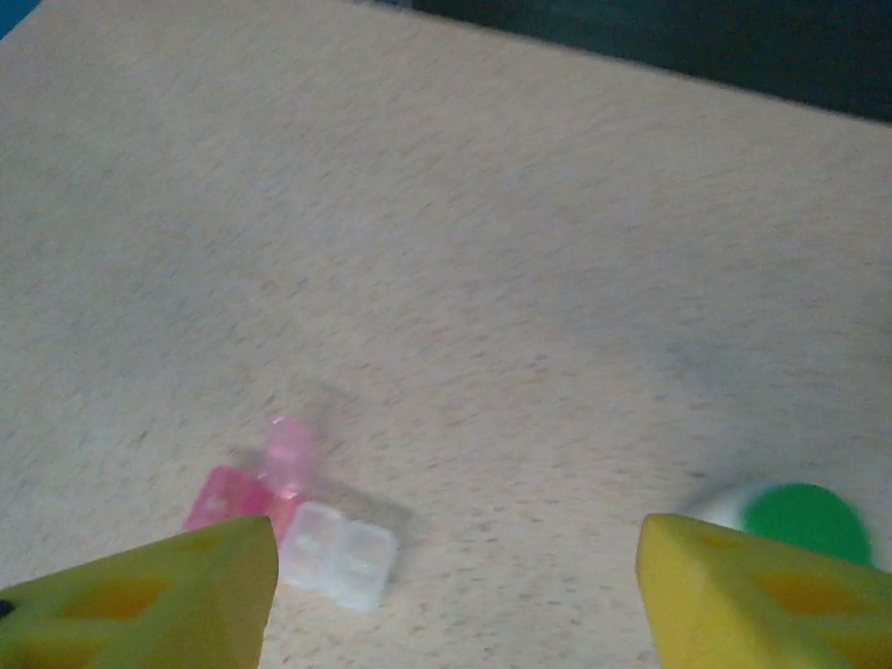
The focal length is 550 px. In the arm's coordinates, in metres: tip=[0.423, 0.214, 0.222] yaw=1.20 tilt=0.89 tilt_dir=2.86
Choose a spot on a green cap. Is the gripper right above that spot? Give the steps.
Green cap: at (800, 514)
Going straight down, the gripper lands at: (504, 572)
Error right in the picture ≈ 0.108 m
Error up in the picture ≈ 0.015 m
Picture right, in the arm's axes = (cos(yaw), sin(yaw)) = (cos(1.20), sin(1.20)) = (0.362, 0.932)
Picture up, in the arm's axes = (-sin(yaw), cos(yaw)) = (-0.932, 0.362)
Move = error right × picture right + error up × picture up = 0.108 × (0.362, 0.932) + 0.015 × (-0.932, 0.362) = (0.025, 0.106) m
Goal = tip + move = (0.423, 0.214) + (0.025, 0.106) = (0.448, 0.320) m
Distance to move = √(0.025² + 0.106²) = 0.109 m
Lined up (within 0.02 m)? 0.109 ≥ 0.02, so no
